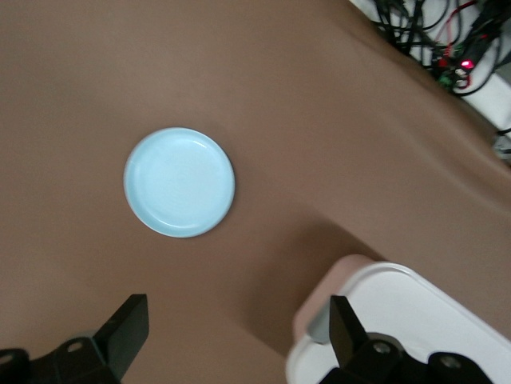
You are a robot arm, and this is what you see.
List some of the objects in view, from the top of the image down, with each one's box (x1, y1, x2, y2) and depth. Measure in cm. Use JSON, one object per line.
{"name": "light blue plate", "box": [124, 128, 235, 238], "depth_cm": 53.8}
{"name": "white plastic container", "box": [287, 262, 511, 384], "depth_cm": 40.7}

